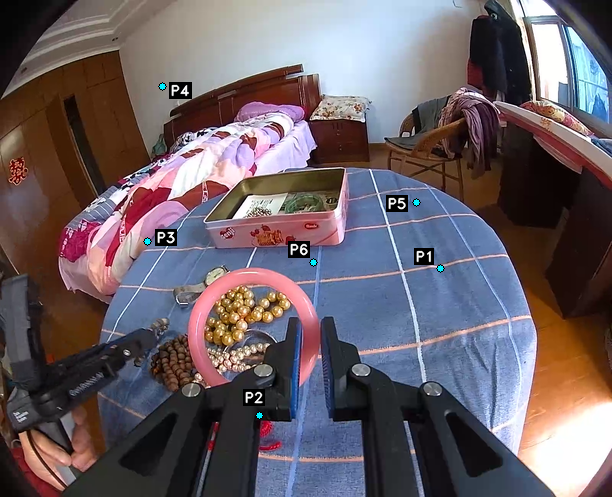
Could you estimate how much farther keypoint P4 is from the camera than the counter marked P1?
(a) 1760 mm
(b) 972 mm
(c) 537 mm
(a)
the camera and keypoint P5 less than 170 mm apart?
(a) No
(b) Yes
(a)
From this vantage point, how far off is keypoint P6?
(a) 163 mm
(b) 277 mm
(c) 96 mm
(b)
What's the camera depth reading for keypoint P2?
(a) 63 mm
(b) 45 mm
(a)
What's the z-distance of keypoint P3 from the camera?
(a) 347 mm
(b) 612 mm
(b)
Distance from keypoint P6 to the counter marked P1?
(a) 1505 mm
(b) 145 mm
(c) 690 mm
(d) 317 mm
(b)
